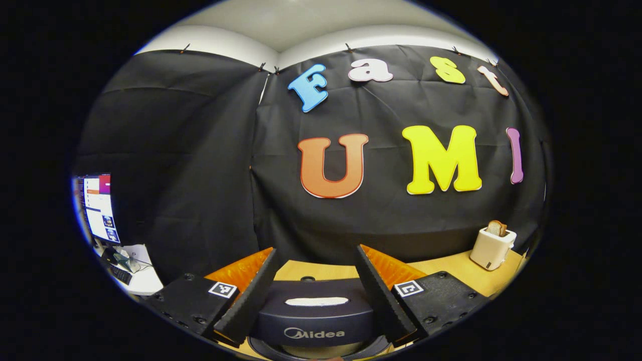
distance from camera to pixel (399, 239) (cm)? 50.7cm
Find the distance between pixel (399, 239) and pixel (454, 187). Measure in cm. 30.3cm
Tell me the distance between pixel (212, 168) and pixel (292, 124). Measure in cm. 46.5cm
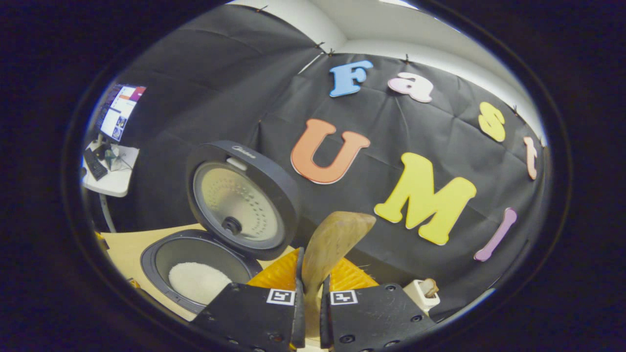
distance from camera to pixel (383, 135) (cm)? 62.8cm
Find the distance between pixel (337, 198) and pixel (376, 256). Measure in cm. 32.6cm
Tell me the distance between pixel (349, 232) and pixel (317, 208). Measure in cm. 62.2cm
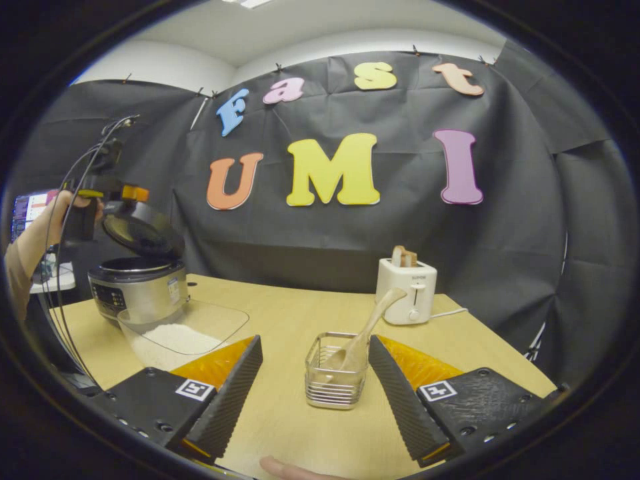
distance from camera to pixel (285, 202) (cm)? 86.6cm
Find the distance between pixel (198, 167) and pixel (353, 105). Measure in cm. 86.0cm
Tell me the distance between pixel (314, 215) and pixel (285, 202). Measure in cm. 14.0cm
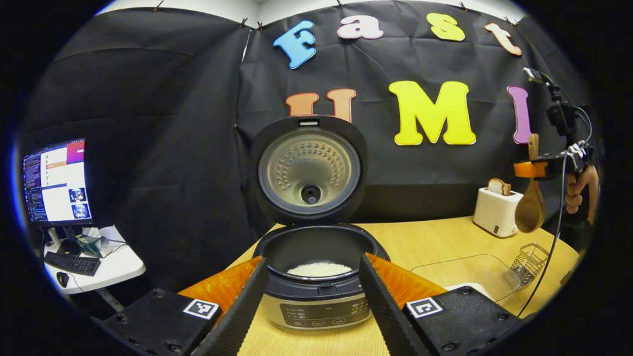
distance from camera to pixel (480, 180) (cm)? 55.4cm
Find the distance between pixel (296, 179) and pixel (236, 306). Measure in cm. 30.1cm
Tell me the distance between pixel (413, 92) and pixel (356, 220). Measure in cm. 62.0cm
